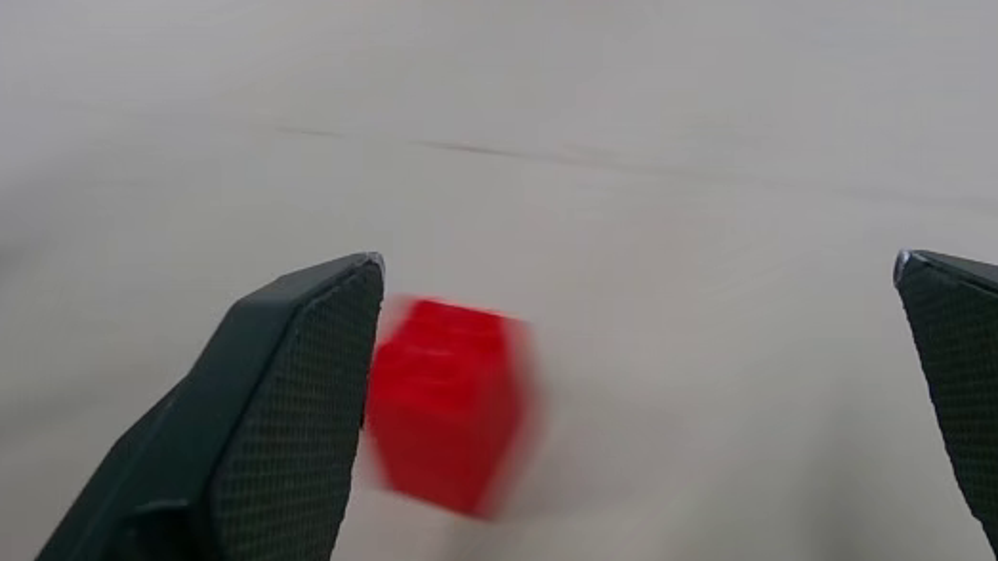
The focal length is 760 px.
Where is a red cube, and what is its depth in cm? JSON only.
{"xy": [447, 403], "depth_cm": 15.6}
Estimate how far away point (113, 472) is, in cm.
5.8
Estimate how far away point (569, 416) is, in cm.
18.6
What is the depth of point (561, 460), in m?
0.176
